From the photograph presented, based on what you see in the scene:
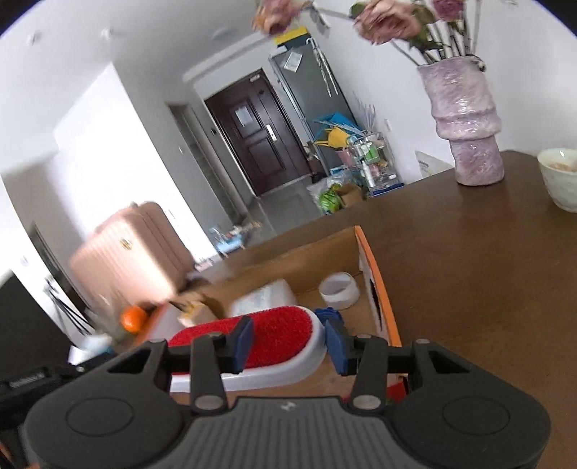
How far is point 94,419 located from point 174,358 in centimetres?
4.7

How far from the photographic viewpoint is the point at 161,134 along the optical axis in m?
2.562

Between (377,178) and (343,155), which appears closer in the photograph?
(377,178)

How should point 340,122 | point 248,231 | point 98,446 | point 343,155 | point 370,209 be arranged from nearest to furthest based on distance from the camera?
1. point 98,446
2. point 370,209
3. point 340,122
4. point 343,155
5. point 248,231

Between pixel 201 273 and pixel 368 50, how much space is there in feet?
4.717

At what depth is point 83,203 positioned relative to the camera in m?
2.641

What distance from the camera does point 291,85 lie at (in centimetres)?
242.6

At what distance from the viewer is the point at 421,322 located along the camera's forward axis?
244mm

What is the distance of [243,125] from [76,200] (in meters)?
2.995

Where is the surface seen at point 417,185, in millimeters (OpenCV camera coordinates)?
(271, -160, 512)

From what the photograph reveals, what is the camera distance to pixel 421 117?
3.256 ft

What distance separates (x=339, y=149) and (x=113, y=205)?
264.1cm

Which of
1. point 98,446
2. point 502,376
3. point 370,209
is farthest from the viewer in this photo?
point 370,209

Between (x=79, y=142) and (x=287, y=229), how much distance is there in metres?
2.832

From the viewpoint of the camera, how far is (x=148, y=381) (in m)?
0.061

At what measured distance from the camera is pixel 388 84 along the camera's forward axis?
1156 millimetres

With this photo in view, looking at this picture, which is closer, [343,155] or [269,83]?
[343,155]

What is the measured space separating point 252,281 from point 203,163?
359.5 centimetres

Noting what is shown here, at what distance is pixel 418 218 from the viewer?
1.331 feet

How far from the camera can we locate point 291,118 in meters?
4.098

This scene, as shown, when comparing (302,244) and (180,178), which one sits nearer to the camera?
(302,244)

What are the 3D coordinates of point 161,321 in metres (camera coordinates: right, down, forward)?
(-0.199, 0.094, 0.375)

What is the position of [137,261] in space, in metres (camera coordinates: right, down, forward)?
(-0.335, 0.001, 0.524)
